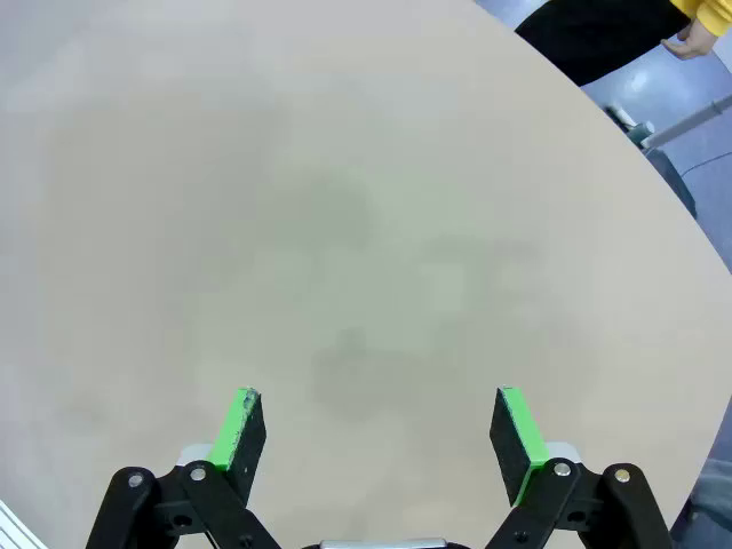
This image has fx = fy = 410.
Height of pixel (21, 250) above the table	0.000 meters
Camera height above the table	0.260 meters
